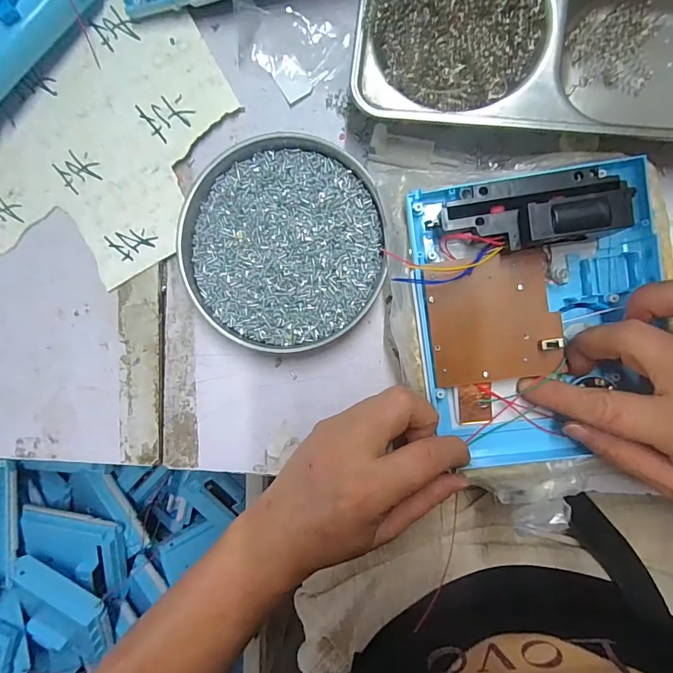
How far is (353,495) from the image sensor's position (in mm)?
216

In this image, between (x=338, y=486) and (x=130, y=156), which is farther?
(x=130, y=156)

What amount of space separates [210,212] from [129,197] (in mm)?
64

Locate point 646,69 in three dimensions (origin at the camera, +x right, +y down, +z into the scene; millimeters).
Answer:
(194, -166, 267)

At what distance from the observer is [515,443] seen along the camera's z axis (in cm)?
25.4

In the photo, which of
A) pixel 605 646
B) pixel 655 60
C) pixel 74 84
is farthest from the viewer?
pixel 74 84

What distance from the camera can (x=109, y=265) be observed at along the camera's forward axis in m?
0.307

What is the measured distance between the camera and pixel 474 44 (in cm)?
24.5

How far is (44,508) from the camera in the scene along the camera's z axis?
60.9 centimetres

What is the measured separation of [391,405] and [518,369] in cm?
8.2

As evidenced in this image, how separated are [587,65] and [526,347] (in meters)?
0.185

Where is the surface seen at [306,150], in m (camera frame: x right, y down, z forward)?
(-0.019, -0.121, 0.283)

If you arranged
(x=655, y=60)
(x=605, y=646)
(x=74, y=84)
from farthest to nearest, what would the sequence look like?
1. (x=74, y=84)
2. (x=655, y=60)
3. (x=605, y=646)

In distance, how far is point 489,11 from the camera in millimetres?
243

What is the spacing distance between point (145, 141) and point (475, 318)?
0.254 meters

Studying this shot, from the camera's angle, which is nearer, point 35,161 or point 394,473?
point 394,473

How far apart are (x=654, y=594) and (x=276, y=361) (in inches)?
11.87

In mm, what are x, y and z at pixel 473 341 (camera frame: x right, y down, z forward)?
(80, 3, 248)

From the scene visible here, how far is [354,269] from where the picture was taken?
0.286 meters

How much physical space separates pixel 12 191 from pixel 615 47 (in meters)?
0.421

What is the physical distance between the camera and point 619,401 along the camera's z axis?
0.689ft

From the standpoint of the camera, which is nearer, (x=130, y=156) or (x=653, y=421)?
(x=653, y=421)

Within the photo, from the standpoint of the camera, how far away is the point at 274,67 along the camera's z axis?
0.299 meters
